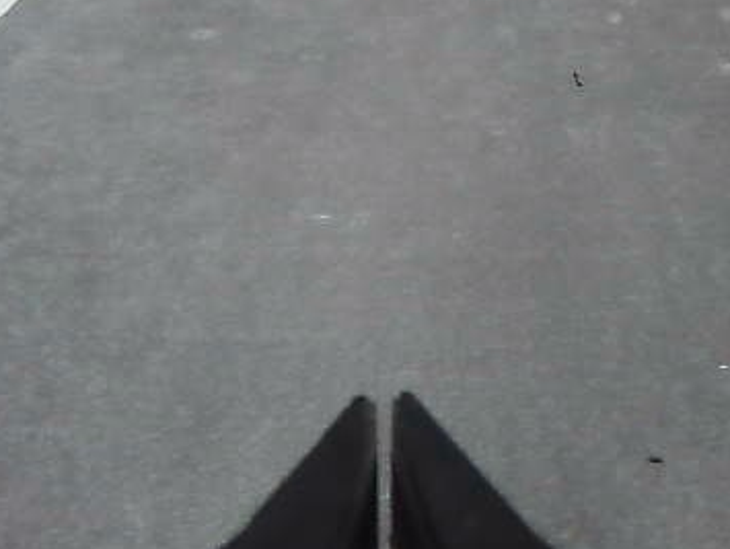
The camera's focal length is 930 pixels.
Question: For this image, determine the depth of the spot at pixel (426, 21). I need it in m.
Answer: 0.527 m, roughly.

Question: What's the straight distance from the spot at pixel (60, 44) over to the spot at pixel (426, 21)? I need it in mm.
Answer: ~209 mm

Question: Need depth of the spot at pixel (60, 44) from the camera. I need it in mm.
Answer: I'd estimate 526 mm.

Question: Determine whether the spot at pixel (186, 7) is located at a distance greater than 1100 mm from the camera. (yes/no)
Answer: No.

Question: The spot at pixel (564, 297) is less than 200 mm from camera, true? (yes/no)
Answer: No.

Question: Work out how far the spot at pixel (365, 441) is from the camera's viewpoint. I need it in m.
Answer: Depth: 0.110 m.

